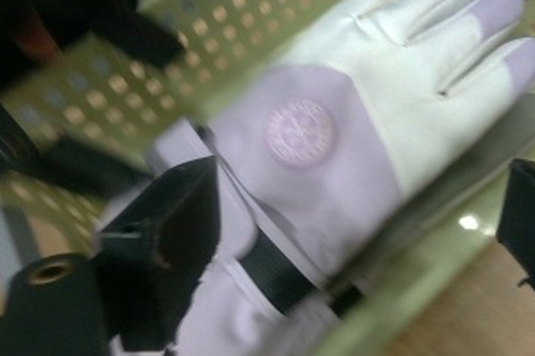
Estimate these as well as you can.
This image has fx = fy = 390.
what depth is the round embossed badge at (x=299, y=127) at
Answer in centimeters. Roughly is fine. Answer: I'd say 17 centimeters.
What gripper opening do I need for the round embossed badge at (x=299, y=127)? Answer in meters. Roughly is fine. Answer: About 0.03 meters across.
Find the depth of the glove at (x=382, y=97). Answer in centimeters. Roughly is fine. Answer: That's 17 centimeters.
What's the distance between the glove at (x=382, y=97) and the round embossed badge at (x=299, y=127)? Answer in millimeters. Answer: The distance is about 38 millimeters.
